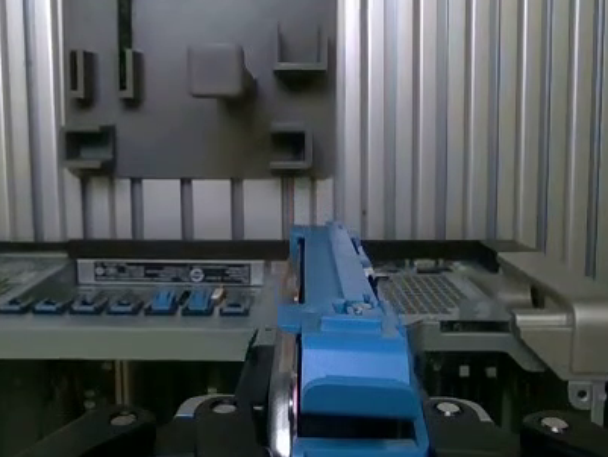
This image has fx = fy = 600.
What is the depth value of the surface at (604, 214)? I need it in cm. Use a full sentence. In this image, the depth of the surface at (604, 214) is roughly 47.3 centimeters.
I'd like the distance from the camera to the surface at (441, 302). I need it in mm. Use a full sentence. The range from the camera to the surface at (441, 302) is 350 millimeters.
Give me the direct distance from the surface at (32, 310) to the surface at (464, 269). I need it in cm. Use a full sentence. A straight line from the surface at (32, 310) to the surface at (464, 269) would be 28.1 centimeters long.
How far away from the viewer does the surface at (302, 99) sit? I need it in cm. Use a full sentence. The surface at (302, 99) is at a depth of 44.5 centimeters.
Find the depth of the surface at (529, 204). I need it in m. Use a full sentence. The surface at (529, 204) is at a depth of 0.469 meters.
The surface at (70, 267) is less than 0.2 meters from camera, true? no
